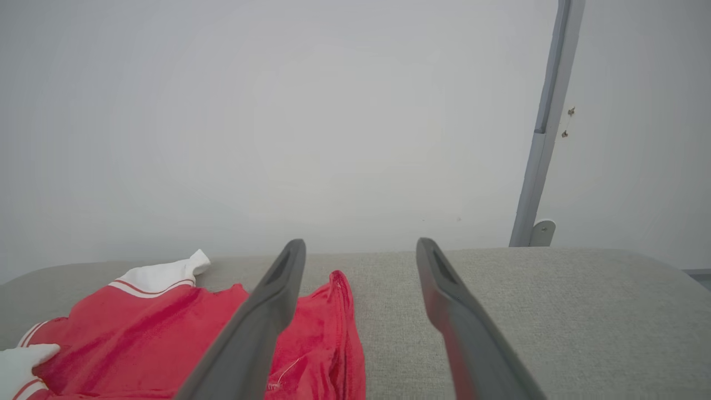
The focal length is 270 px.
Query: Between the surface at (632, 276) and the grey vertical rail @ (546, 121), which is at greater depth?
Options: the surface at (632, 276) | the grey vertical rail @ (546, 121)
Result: the grey vertical rail @ (546, 121)
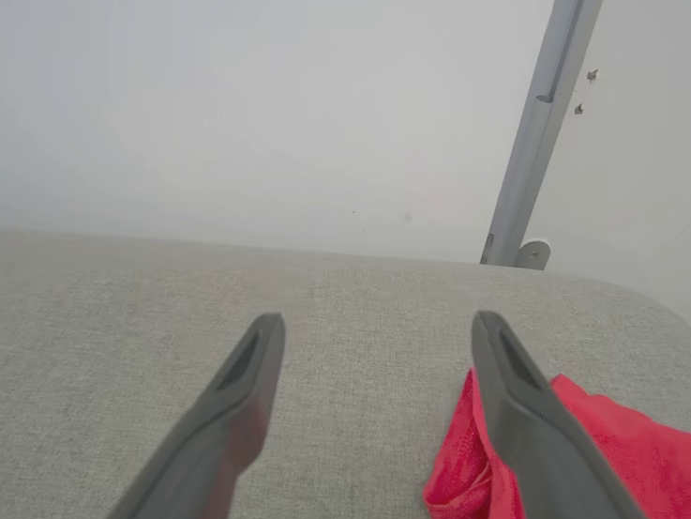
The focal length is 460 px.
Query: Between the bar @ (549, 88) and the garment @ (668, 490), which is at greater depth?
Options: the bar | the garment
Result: the bar
